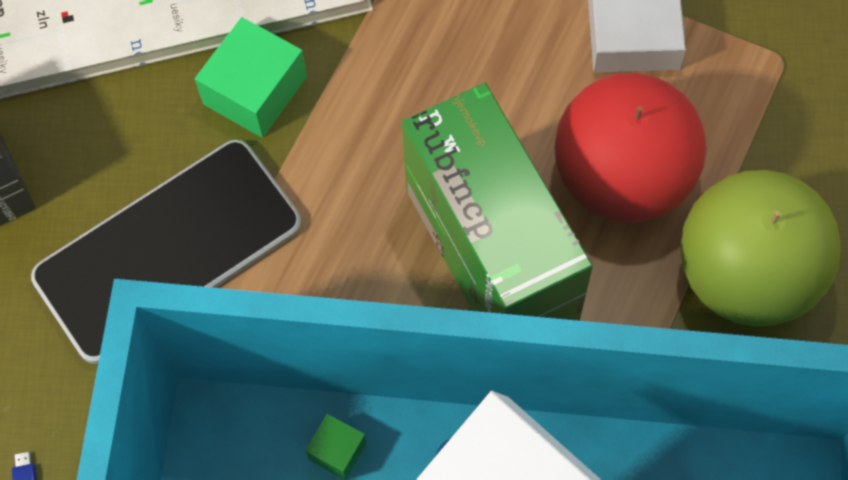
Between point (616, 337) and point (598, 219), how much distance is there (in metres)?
0.162

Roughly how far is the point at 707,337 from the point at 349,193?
24.6 cm

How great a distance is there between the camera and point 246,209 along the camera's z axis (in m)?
0.855

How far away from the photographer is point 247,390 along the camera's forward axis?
82.2 cm

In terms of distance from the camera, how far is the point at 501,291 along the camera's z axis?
0.746 meters

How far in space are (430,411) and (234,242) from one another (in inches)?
5.69

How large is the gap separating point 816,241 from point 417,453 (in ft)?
0.766

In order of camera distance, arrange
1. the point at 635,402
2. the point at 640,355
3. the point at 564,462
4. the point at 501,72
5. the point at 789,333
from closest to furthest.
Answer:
the point at 564,462, the point at 640,355, the point at 635,402, the point at 789,333, the point at 501,72

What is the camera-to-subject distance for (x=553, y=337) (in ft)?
2.319

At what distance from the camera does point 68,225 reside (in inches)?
34.02

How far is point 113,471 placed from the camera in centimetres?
70.0

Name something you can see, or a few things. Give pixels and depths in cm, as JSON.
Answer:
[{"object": "block", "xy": [336, 446], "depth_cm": 78.9}, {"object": "phone", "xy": [169, 240], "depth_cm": 84.9}]

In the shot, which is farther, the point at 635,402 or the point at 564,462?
the point at 635,402

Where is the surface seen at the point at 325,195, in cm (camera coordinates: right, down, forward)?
(-5.6, -2.5, 86.6)

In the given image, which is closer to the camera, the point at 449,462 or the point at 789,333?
the point at 449,462

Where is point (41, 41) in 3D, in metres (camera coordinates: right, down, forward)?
(-0.222, -0.115, 0.890)

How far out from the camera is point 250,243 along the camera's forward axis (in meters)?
0.847

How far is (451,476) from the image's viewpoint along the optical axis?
67.2 cm
